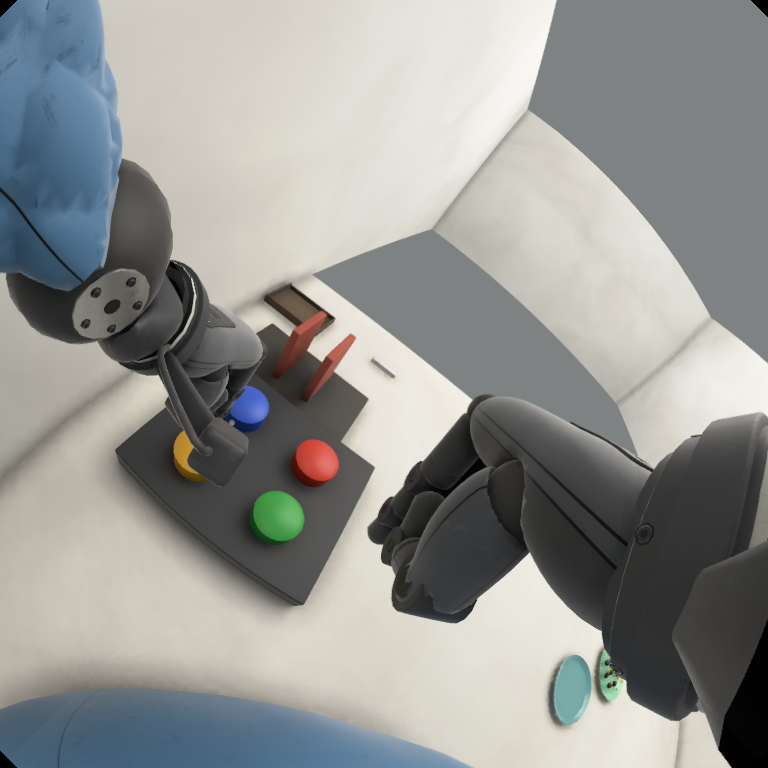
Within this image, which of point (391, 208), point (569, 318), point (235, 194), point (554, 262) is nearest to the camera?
point (235, 194)

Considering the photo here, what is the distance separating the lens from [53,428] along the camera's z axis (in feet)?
0.746

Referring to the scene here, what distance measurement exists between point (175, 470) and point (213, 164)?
32.3 cm

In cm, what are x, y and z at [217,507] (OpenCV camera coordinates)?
(-17.5, 13.0, 28.8)

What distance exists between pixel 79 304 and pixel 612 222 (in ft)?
7.821

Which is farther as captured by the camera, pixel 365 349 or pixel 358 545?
pixel 365 349

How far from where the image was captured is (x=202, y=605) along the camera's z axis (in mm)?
236

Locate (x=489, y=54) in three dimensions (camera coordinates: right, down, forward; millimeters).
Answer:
(255, -796, 446)

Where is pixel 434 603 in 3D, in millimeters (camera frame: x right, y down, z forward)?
(16, 68, 83)

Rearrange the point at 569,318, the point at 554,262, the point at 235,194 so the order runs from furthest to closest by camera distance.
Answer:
1. the point at 569,318
2. the point at 554,262
3. the point at 235,194

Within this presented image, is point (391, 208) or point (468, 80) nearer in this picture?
point (468, 80)

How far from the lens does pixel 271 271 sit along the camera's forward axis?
0.547 m

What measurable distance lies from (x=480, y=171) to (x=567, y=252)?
0.776 meters

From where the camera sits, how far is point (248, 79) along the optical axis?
17.9 cm

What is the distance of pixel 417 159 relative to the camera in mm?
728

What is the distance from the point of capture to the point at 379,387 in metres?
0.617

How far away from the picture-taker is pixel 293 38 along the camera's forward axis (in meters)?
0.165

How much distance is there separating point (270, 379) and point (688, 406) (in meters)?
2.354

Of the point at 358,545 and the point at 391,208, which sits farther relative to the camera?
the point at 391,208

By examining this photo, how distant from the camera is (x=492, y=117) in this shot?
943mm

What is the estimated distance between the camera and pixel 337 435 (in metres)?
0.464

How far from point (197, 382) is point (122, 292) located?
124 mm

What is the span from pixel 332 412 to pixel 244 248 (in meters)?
0.285
